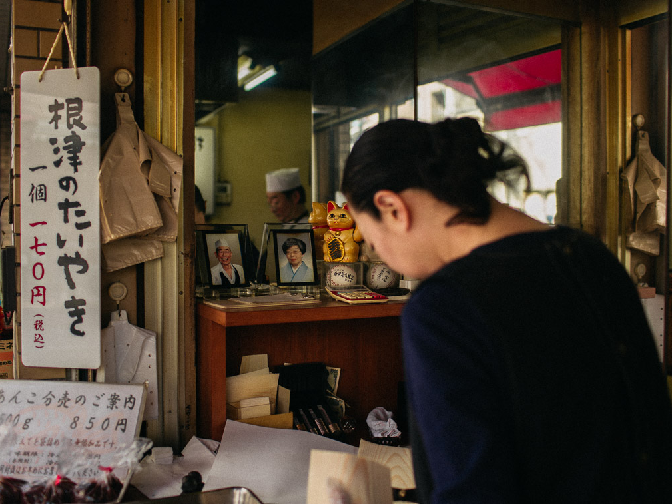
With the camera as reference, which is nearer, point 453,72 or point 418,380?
point 418,380

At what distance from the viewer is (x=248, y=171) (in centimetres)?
470

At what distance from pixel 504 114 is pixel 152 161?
214cm

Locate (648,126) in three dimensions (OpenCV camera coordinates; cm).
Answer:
(144, -58, 262)

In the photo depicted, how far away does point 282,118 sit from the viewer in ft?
15.9

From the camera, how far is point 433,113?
2.85 m

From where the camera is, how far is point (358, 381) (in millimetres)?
2042

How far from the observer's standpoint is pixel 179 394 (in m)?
1.78

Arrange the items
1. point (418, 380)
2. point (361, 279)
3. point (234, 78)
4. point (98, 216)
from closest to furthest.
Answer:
point (418, 380)
point (98, 216)
point (361, 279)
point (234, 78)

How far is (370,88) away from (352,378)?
6.47 ft

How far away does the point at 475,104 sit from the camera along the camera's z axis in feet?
10.5

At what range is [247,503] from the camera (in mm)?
1325

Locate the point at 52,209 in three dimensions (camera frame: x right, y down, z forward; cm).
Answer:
(-77, -12, 154)

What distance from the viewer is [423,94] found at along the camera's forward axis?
9.23 feet

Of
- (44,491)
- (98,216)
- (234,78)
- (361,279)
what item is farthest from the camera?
(234,78)

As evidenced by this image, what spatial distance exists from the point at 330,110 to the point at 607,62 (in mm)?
1690

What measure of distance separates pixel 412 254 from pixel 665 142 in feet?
7.42

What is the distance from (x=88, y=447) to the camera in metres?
1.43

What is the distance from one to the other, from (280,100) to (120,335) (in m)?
3.58

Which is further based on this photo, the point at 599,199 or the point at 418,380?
the point at 599,199

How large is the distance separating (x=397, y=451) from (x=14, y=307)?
3.95ft

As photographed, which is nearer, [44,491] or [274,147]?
[44,491]

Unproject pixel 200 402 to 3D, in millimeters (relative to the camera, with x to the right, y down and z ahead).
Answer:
(-437, 484, 1816)
